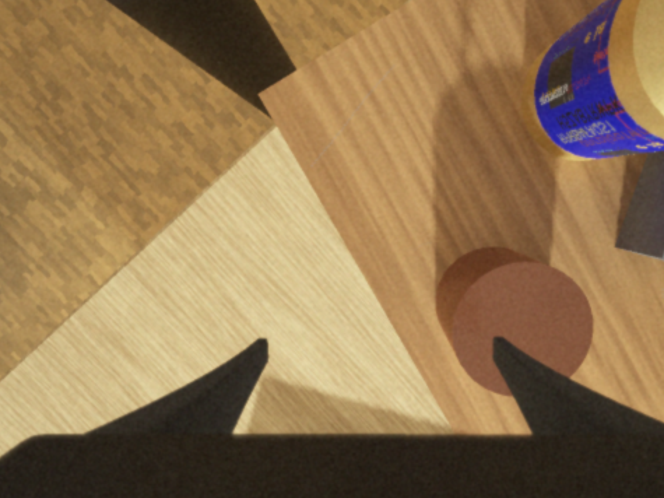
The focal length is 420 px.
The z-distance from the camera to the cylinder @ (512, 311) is 153 millimeters.
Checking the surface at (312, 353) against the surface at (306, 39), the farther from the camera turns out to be the surface at (306, 39).
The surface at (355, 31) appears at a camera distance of 1057 millimeters.
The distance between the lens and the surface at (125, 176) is 1166 millimeters.
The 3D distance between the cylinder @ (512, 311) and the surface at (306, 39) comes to 1083 millimeters.
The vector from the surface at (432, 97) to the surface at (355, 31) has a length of 999 millimeters.
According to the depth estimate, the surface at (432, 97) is 184 millimeters from the camera.
